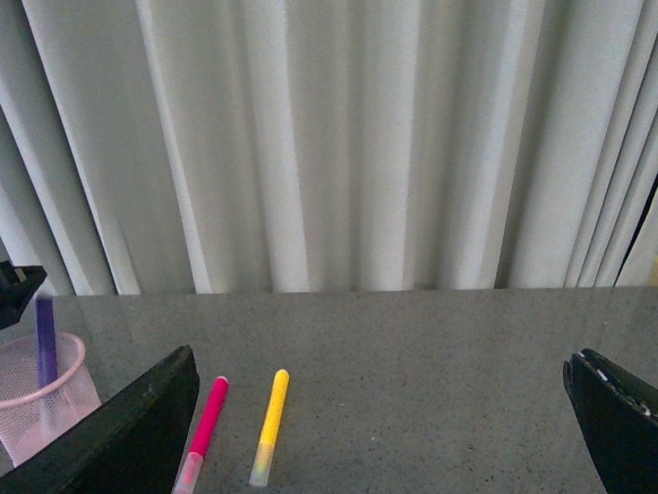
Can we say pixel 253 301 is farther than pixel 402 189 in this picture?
Yes

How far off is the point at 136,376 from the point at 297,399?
7.64 inches

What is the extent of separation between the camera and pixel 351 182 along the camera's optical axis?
64.4 centimetres

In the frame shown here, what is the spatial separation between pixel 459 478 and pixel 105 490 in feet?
1.265

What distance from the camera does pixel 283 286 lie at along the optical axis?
2.260 ft

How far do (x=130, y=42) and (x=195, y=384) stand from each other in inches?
22.21

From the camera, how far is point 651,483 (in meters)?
0.073

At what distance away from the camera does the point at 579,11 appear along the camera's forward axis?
0.488 meters

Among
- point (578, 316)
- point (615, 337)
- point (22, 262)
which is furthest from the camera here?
point (22, 262)

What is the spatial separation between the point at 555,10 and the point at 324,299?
1.491ft

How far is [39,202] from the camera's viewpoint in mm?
612

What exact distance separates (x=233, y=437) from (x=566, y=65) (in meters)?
0.544

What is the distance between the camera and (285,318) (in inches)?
23.97

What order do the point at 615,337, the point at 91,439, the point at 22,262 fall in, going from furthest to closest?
the point at 22,262
the point at 615,337
the point at 91,439

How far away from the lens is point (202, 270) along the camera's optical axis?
65.7 cm

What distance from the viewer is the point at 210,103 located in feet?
1.862

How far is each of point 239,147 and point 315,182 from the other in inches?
4.55

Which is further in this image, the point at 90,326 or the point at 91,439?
the point at 90,326

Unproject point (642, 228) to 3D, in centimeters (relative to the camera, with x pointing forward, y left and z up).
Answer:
(60.3, -42.8, 2.6)

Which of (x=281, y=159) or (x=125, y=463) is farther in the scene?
(x=281, y=159)

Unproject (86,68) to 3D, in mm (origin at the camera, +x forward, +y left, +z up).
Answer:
(527, 279, 206)

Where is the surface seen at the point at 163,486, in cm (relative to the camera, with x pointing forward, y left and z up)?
(8.5, 3.2, -4.6)

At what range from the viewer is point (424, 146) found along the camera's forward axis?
0.561 metres
